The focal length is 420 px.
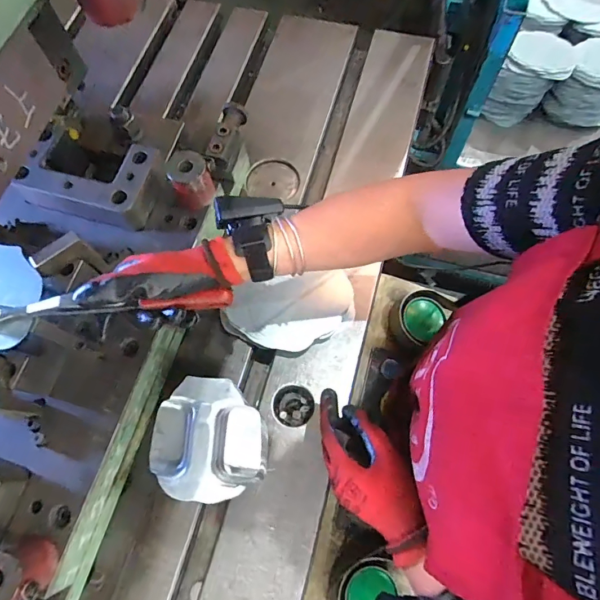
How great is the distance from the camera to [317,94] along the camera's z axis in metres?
0.741

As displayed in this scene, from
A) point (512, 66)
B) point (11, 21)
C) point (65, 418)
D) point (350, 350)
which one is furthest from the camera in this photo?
point (512, 66)

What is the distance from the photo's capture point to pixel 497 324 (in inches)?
11.05

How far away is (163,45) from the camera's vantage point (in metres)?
0.789

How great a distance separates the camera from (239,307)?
54.0 centimetres

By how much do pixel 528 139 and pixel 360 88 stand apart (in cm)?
53.8

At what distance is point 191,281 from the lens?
38.7cm

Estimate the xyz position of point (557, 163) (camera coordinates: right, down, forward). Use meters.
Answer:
(0.170, -0.091, 0.281)

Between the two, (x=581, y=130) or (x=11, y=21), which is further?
(x=581, y=130)

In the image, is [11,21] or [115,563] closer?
[11,21]

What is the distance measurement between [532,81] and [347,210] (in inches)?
33.41

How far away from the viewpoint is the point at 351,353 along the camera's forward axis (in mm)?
557

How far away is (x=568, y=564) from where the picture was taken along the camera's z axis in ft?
0.692

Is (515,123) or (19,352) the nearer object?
(19,352)

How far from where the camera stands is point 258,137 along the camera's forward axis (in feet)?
2.239

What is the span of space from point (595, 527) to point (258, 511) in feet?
1.259

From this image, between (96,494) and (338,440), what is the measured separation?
0.269 m

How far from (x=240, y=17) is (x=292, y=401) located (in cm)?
70.1

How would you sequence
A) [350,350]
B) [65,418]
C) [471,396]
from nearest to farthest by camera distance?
1. [471,396]
2. [65,418]
3. [350,350]

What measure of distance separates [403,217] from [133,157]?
34.9cm

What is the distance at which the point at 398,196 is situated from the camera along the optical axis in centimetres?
37.5

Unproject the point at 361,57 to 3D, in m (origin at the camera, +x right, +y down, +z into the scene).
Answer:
(0.115, -0.452, 0.769)

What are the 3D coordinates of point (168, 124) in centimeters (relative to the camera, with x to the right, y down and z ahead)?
(-20.0, -26.5, 61.3)
